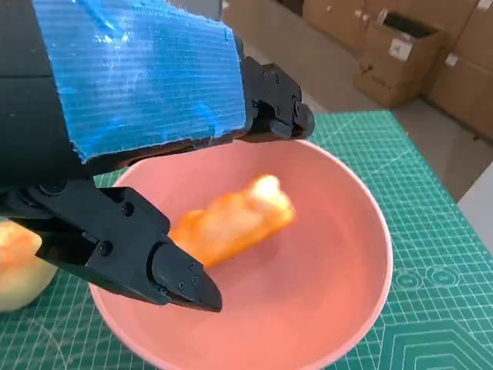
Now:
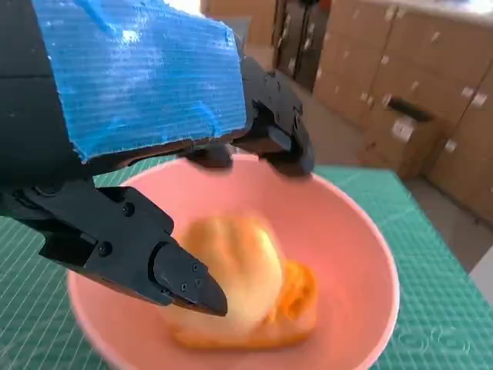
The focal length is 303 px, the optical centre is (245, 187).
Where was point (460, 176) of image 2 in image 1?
[460, 92]
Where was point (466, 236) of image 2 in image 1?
[464, 154]
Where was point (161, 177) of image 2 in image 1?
[160, 164]
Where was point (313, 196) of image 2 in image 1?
[310, 162]
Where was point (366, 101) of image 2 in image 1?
[360, 17]
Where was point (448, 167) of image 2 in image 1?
[448, 84]
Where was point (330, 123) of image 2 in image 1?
[322, 49]
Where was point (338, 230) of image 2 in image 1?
[336, 194]
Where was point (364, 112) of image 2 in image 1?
[359, 32]
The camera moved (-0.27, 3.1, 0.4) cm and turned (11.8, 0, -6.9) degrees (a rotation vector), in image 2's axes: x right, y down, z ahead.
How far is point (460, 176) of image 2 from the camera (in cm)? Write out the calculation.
In image 1: (460, 92)
Lens distortion: small
With the camera's turn undone = (460, 92) rotated by (-11.8, 0, 6.9) degrees = (459, 182)
Disparity in y = 182 - 176 = 6 px, too small to triangulate
Depth ≈ 153.9 cm
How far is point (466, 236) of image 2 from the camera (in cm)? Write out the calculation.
In image 1: (464, 154)
Lens distortion: small
With the camera's turn undone = (464, 154) rotated by (-11.8, 0, 6.9) degrees = (464, 243)
Disparity in y = 243 - 236 = 7 px, too small to triangulate
Depth ≈ 139.7 cm
